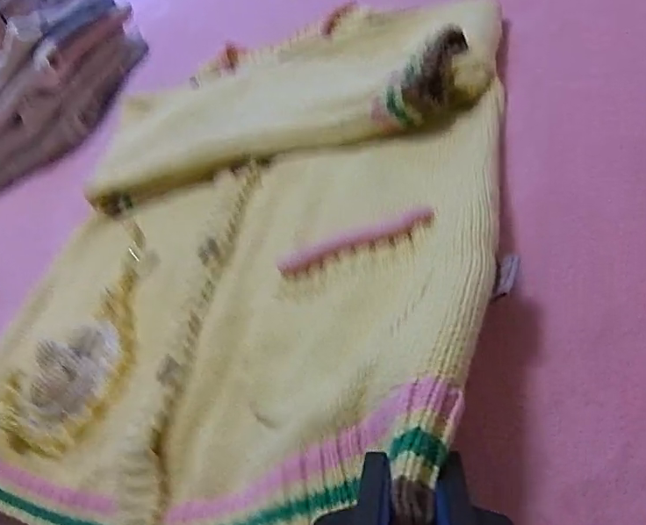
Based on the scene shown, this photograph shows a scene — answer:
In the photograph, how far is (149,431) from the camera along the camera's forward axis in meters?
0.20

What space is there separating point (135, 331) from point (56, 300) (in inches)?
3.72

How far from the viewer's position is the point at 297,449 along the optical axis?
159 millimetres

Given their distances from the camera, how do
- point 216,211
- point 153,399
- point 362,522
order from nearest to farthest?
point 362,522 → point 153,399 → point 216,211

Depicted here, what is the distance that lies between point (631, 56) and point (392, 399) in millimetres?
247

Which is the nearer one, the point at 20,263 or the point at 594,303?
the point at 594,303

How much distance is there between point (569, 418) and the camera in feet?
0.48

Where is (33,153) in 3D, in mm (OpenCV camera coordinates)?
(-343, -135, 558)

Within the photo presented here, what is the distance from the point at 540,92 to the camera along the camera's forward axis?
262 mm

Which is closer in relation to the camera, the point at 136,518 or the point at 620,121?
the point at 136,518

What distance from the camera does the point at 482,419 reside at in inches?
6.30

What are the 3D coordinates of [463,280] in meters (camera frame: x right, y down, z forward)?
(0.045, 0.005, 0.168)

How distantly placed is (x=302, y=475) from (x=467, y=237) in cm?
9.9

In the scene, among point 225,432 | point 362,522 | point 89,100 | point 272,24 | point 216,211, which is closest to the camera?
point 362,522

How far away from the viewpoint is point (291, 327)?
20.6 centimetres

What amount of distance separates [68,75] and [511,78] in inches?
19.05

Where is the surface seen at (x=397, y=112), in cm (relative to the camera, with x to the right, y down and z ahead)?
(3.7, -7.9, 27.2)

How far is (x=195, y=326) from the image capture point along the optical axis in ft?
0.78

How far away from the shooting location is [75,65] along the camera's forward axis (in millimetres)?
548

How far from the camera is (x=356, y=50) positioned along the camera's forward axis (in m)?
0.35

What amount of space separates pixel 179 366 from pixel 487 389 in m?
0.13

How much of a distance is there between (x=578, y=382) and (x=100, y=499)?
19.7 centimetres

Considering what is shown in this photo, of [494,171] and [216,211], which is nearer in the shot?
[494,171]
